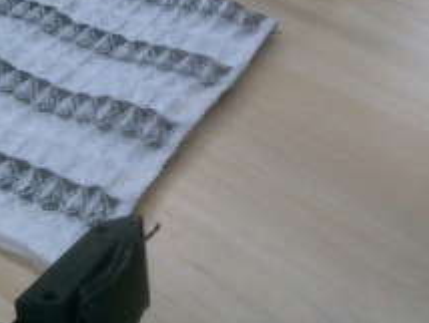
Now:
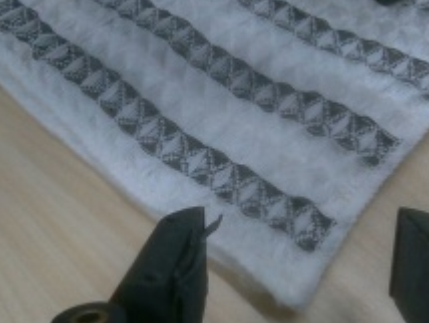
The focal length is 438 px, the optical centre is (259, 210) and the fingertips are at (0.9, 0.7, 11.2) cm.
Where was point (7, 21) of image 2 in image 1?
out of view
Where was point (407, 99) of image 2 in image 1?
[188, 88]
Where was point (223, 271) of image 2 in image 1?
[21, 259]
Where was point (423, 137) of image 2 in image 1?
[203, 118]
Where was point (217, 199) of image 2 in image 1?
[20, 201]
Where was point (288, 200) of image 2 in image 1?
[84, 191]
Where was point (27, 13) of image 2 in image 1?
out of view
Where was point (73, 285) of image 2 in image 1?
out of view
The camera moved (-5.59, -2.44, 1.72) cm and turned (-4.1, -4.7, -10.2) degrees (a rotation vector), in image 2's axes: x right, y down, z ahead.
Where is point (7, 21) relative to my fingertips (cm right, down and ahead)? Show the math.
In image 1: out of view, so can't triangulate
Estimated depth ≈ 17.8 cm
Right of the camera ≈ -10.4 cm
Down from the camera ≈ -7.8 cm
From the fingertips = (right, down, depth) - fingertips = (-10.4, -7.8, 17.8) - (0.9, 0.7, 11.2) = (-11.3, -8.5, 6.6) cm
Would closing now pinch that exact spot? no
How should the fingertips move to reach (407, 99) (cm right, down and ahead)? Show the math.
In image 1: (188, 88)
Lens distortion: small
Without the rotation = (188, 88) rotated by (4.1, 4.7, 10.2) degrees = (249, 47)
Disparity in x = 249 - 407 = -158 px
Pixels from centre = 249 - 259 = -10 px
Depth = (focal length × move right - pixels from centre × move ahead) / disparity = (438 × (-5.59) - (-10) × 1.72) / (-158) = (-2448.42 - (-17.2)) / (-158) = -2431.22 / (-158) = 15.4 cm
Right of the camera = (x - centre x) × depth / focal length = (407 - 259) × 15.4 / 438 = 5.2 cm
Down from the camera = (y - centre y) × depth / focal length = (99 - 210) × 15.4 / 438 = -3.9 cm
From the fingertips = (right, down, depth) - fingertips = (5.2, -3.9, 15.4) - (0.9, 0.7, 11.2) = (4.3, -4.6, 4.2) cm
Would closing now pinch that exact spot? no
